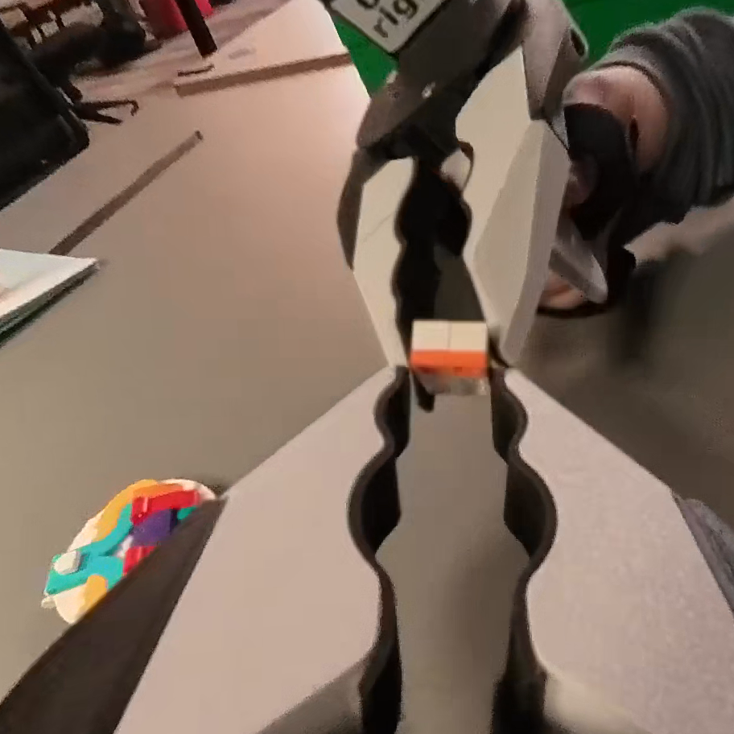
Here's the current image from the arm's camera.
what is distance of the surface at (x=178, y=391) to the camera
33.8 centimeters from the camera.
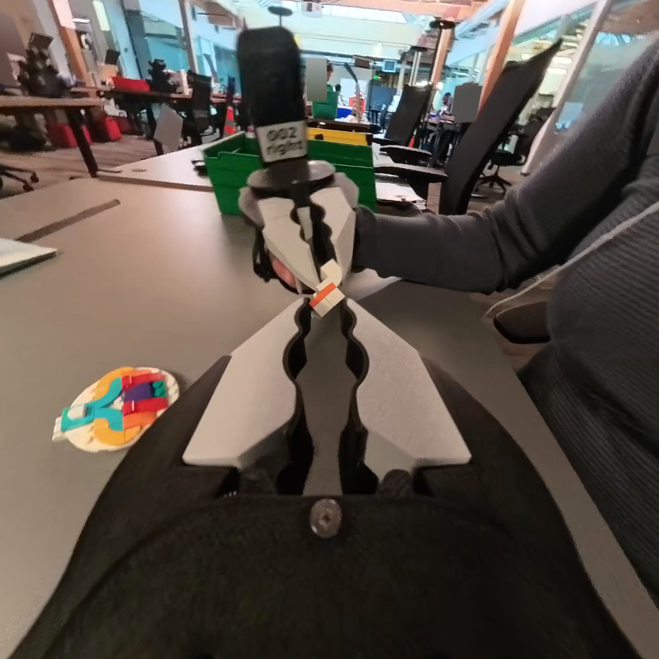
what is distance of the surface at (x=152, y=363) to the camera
22.6 centimeters from the camera.
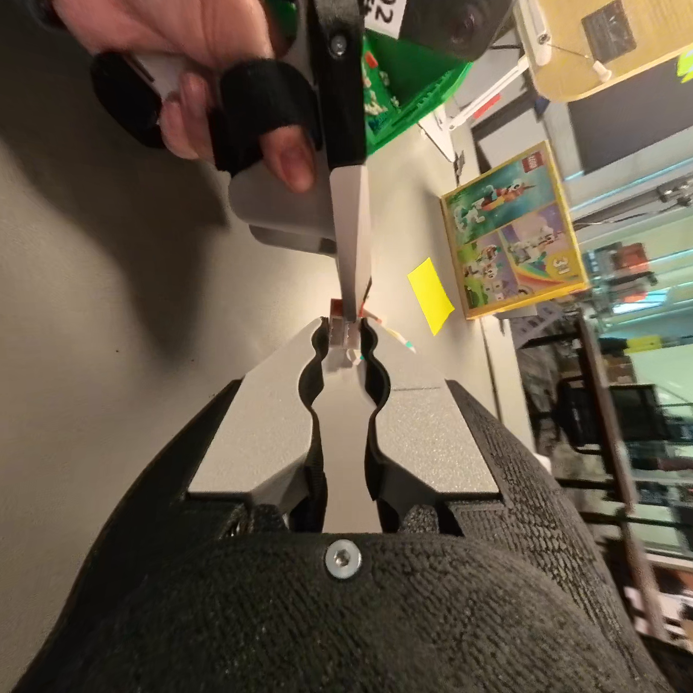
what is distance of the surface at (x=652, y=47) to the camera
36.1 centimeters from the camera.
